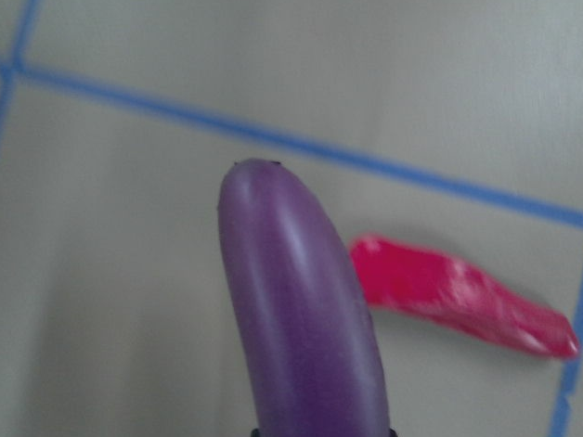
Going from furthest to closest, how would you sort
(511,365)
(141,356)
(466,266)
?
(141,356) > (511,365) > (466,266)

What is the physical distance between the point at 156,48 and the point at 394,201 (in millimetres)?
191

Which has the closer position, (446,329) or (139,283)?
(446,329)

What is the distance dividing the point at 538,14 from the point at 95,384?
37.3cm

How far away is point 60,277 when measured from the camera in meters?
0.29

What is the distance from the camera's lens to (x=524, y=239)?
0.862 feet

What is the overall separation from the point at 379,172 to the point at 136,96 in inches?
6.76

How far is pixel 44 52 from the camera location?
306mm

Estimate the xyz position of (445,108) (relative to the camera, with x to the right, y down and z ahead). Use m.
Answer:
(0.097, -0.070, 0.273)

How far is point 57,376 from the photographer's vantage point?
287mm

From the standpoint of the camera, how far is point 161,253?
285 mm

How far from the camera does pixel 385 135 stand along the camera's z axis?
0.28m

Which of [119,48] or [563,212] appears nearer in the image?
[563,212]

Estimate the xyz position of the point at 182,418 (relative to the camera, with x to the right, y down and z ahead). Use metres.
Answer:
(-0.070, 0.128, 0.275)

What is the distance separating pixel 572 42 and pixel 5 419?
0.45m

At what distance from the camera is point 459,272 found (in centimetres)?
23.4

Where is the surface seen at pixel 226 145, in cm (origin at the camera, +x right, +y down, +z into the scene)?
(-4.3, -4.9, 28.6)

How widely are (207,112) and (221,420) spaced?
0.657 ft

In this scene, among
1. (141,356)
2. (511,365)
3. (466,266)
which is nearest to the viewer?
(466,266)

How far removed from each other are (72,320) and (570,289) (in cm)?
31.7

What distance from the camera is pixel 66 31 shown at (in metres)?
0.30

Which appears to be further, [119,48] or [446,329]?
[119,48]

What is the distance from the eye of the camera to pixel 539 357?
255mm
